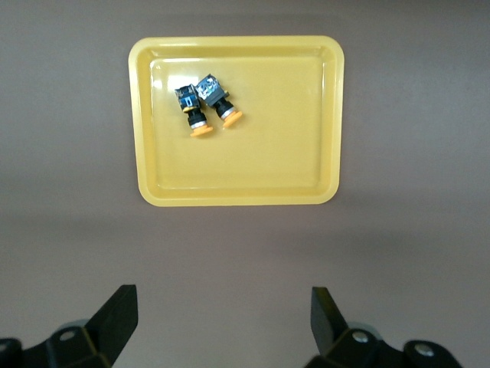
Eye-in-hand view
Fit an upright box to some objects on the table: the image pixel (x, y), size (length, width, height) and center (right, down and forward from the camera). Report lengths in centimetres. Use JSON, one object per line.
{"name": "yellow plastic tray", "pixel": [284, 149], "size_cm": [33.4, 26.4, 2.9], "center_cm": [-1.1, -9.6, 48.8]}

